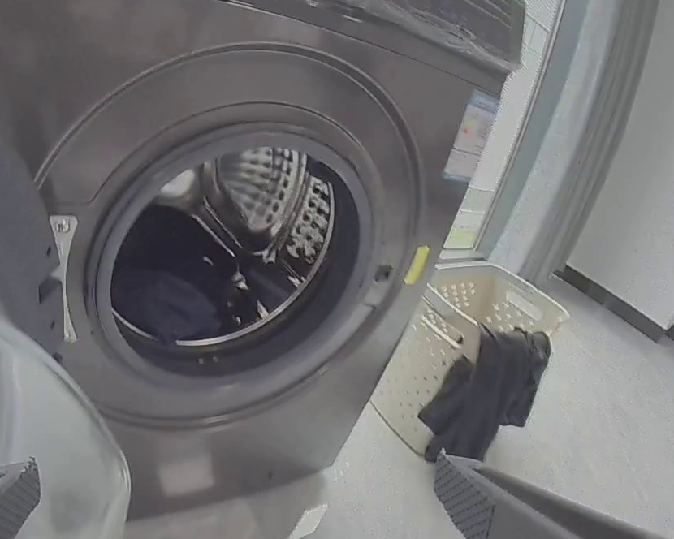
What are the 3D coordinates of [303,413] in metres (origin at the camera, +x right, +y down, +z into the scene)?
(-0.045, 0.216, 0.618)

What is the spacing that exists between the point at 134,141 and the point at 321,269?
314 mm

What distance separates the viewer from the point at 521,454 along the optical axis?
1.031 meters

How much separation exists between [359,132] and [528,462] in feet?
3.215

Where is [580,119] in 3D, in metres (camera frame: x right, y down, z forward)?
(1.098, -0.633, 1.735)

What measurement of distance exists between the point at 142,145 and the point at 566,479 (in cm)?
120.5

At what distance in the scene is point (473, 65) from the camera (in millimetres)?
439

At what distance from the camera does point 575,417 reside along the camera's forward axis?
1.254m

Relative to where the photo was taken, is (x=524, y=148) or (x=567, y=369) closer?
(x=567, y=369)

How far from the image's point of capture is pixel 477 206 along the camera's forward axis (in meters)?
2.123

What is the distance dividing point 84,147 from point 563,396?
4.984 ft

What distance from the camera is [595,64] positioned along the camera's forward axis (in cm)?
163.3

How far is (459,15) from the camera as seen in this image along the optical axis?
38.7 centimetres

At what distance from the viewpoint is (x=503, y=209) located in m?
2.171

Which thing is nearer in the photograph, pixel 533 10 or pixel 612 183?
pixel 533 10

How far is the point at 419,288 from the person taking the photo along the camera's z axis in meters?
0.605

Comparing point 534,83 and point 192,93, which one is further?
point 534,83
